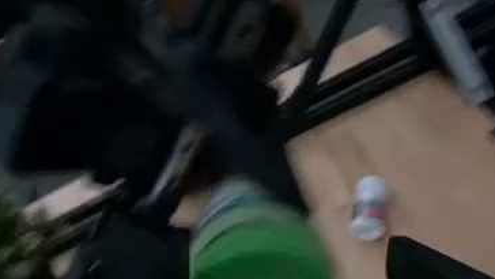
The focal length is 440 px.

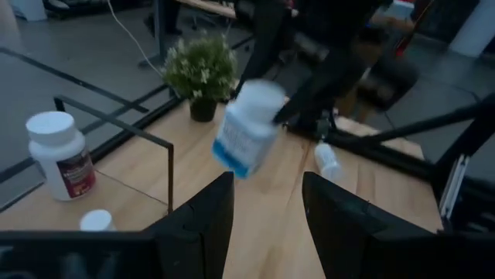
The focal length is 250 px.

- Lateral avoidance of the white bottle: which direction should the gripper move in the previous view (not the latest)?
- left
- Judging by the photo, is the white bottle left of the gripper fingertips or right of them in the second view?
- left
